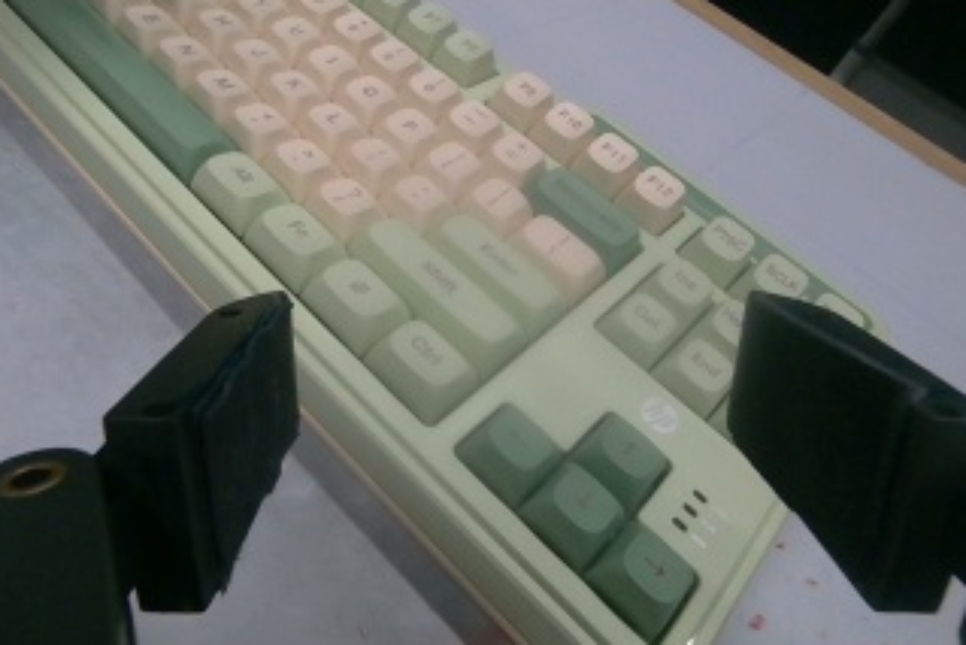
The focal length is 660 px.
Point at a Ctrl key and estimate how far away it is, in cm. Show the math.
Pixel: (416, 361)
Edges: (390, 337), (456, 403)
Size in pixels = √((456 − 390)² + (403 − 337)²) = 93 px
True size ≈ 2.2 cm
Distance = focal length × true size / size in pixels = 660 × 2.2 / 93 = 15.6 cm
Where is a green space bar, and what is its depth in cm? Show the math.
Pixel: (158, 110)
Edges: (77, 74), (117, 33)
Size in pixels = √((117 − 77)² + (74 − 33)²) = 57 px
True size ≈ 1.7 cm
Distance = focal length × true size / size in pixels = 660 × 1.7 / 57 = 19.7 cm
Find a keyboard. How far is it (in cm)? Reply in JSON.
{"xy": [310, 134], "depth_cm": 19.6}
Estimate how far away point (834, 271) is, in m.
0.279
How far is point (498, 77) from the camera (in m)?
0.241
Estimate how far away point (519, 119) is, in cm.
22.3
